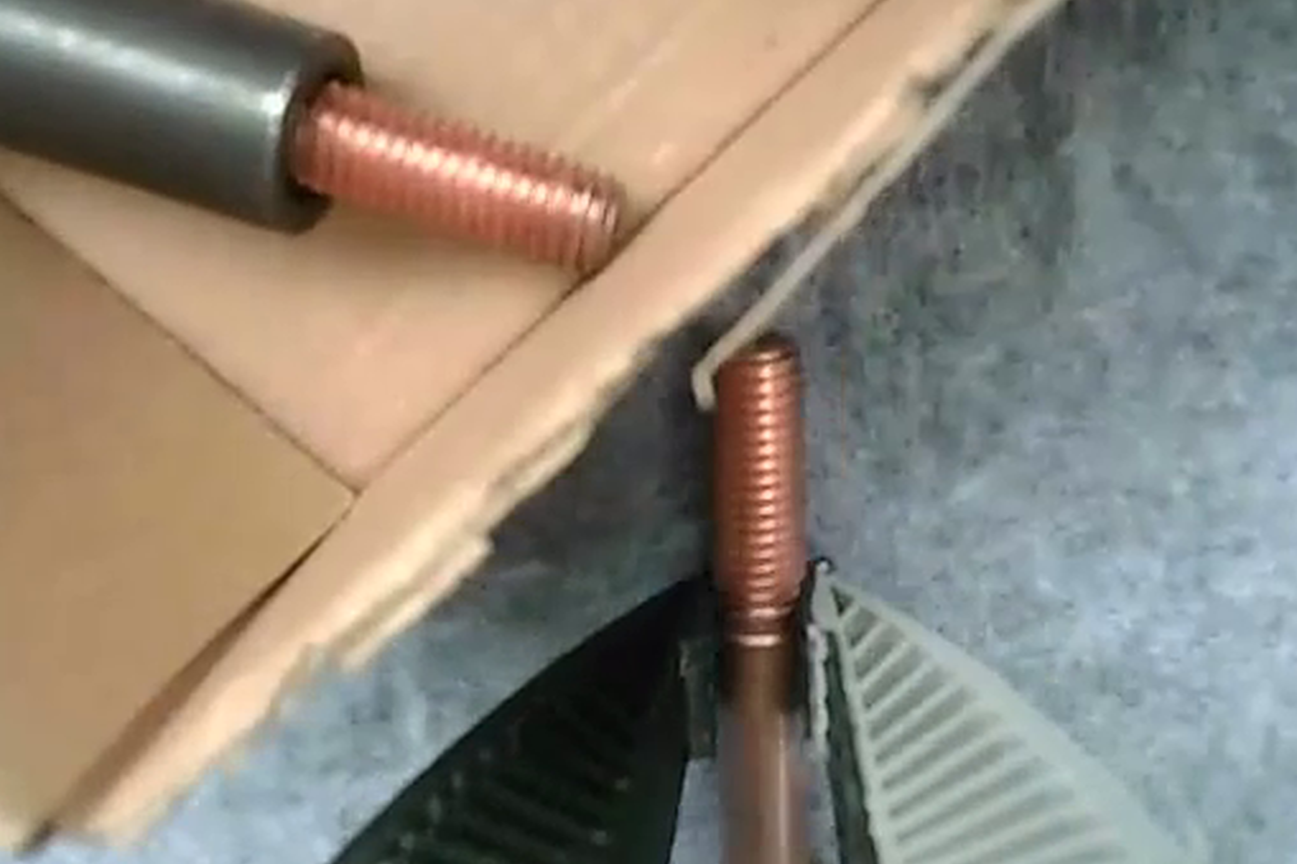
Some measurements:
**So in this shot, is the copper bolt near 462,182 right or left of the cardboard box near 258,439?**
Right

**To get to the cardboard box near 258,439, what vertical direction in the photo does the copper bolt near 462,182 need to move in?**
Down

